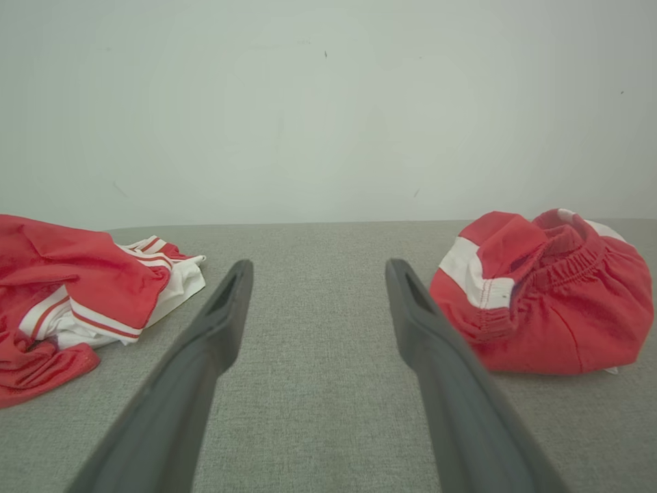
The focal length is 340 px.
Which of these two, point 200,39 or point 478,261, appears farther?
point 200,39

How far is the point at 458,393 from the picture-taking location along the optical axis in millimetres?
65

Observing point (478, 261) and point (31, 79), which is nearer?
point (478, 261)

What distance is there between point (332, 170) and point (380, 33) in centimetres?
24.3

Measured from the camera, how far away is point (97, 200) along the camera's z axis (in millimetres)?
650

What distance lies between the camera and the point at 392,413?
222mm

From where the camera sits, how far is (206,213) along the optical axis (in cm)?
67.7

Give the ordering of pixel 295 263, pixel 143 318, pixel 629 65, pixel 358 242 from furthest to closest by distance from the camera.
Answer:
pixel 629 65 → pixel 358 242 → pixel 295 263 → pixel 143 318

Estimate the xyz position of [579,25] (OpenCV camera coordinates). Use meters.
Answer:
(0.442, -0.390, 0.594)

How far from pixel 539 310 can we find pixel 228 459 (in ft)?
0.788

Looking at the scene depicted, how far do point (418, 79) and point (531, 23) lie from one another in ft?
0.694

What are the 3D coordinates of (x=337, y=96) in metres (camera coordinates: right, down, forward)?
(0.018, -0.269, 0.610)

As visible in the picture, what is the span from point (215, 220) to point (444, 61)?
520 millimetres

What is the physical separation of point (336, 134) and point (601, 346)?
20.52 inches

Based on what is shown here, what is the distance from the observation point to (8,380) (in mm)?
215

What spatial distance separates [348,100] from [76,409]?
1.931ft

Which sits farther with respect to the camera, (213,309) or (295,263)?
(295,263)

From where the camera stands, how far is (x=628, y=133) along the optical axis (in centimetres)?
67.5

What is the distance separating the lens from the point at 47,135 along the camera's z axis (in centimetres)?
59.5

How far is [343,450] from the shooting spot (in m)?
0.201

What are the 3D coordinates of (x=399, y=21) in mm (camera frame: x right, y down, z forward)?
(120, -377, 572)

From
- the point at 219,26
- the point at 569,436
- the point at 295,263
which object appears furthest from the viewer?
the point at 219,26

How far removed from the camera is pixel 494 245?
0.246 metres
